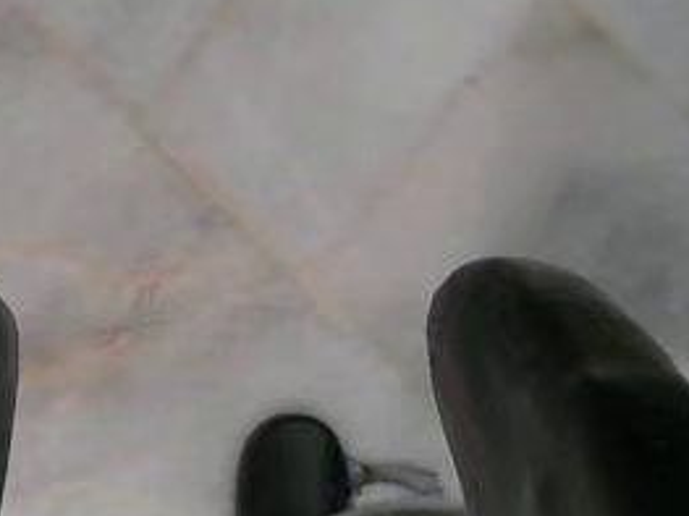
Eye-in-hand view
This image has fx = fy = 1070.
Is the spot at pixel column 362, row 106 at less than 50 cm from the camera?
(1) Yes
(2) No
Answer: 2
